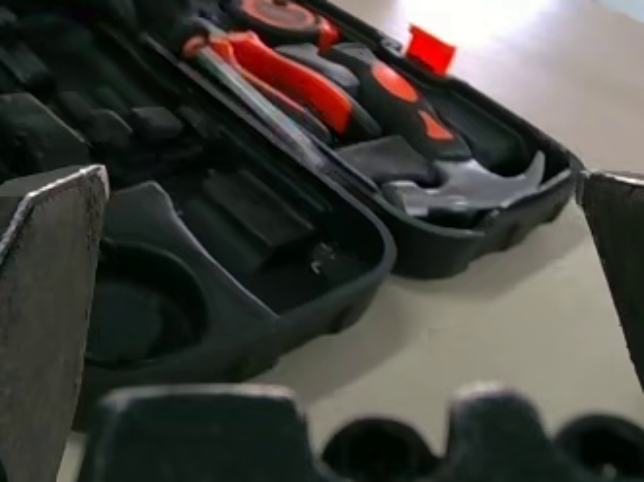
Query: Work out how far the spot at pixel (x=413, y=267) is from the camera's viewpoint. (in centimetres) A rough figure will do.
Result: Close to 29 cm.
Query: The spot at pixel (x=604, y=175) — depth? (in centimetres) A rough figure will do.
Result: Its depth is about 10 cm.
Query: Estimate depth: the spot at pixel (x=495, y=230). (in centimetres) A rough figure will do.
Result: Maybe 31 cm.
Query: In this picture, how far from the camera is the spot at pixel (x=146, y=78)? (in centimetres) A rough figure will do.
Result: It's about 33 cm away.
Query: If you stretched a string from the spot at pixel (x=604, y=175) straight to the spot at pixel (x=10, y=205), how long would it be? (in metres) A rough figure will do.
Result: Around 0.07 m.
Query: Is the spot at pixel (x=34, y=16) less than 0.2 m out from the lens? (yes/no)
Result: No.
